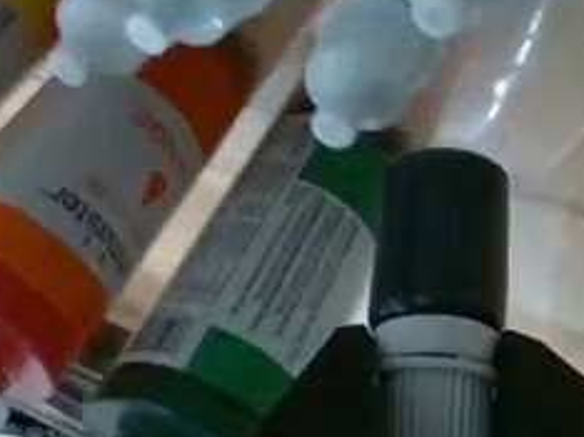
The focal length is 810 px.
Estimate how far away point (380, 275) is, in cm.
10.4
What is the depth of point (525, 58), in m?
0.15
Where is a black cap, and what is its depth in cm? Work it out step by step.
Position in the image: (447, 191)
Endpoints: (379, 237), (506, 240)
Size in the image = √((506 - 379)² + (240 - 237)²) = 127 px
Real size ≈ 1.7 cm
Distance = focal length × real size / size in the image = 810 × 1.7 / 127 = 10.8 cm
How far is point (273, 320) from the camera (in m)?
0.14
